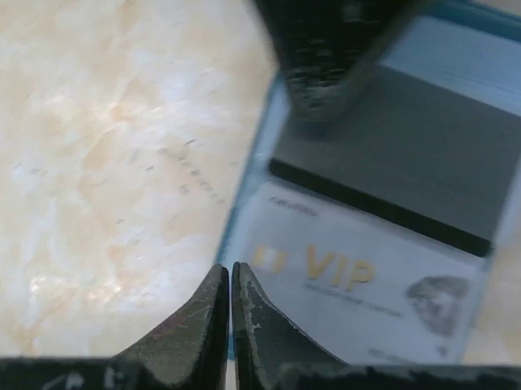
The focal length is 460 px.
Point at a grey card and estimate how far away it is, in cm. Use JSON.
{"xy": [418, 155], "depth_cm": 16.4}
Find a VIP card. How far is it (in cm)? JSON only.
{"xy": [365, 271], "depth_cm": 16.7}
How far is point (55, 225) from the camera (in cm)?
18.6
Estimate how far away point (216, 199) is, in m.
0.183
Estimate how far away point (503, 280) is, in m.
0.180
